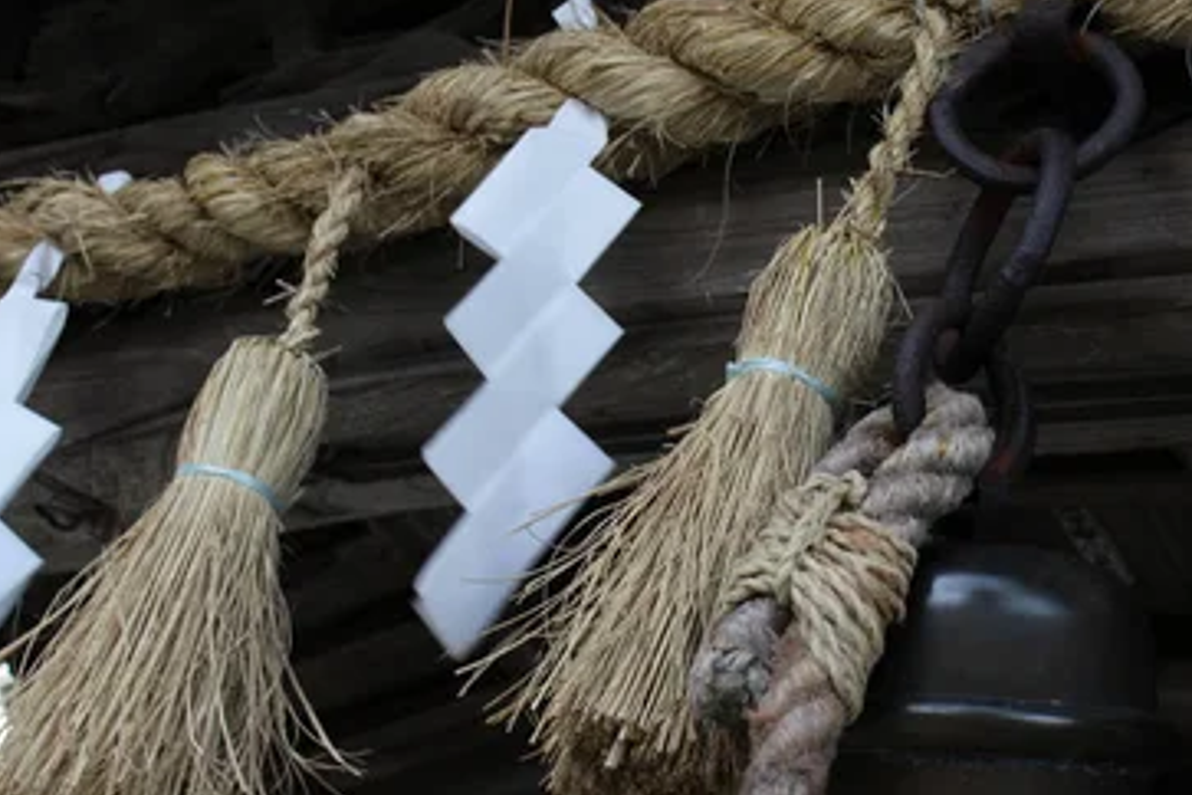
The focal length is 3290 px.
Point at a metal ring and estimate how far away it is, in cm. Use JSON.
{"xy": [996, 57], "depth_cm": 159.6}
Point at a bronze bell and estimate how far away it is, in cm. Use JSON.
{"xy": [996, 763], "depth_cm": 143.0}
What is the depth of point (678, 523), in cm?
148.6
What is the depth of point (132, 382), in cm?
196.8
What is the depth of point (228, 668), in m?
1.618
